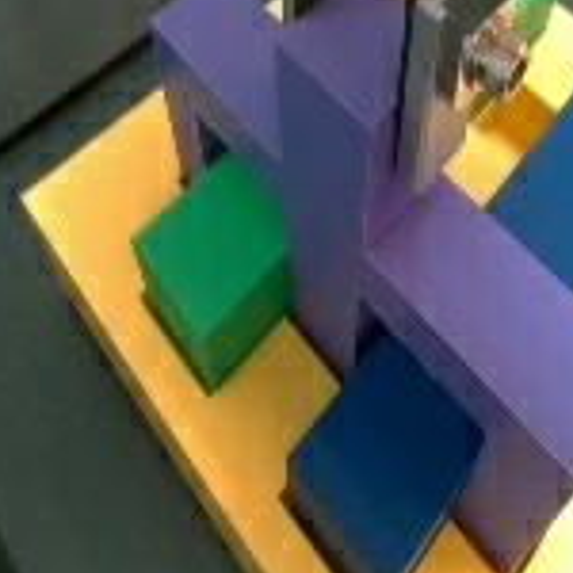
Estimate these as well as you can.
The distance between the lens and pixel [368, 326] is 18.3 centimetres.
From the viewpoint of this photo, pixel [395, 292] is 14.9 centimetres away.
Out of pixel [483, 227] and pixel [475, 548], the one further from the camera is pixel [475, 548].
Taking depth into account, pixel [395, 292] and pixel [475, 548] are 7.5 centimetres apart.
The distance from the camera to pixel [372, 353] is 16.6 centimetres.
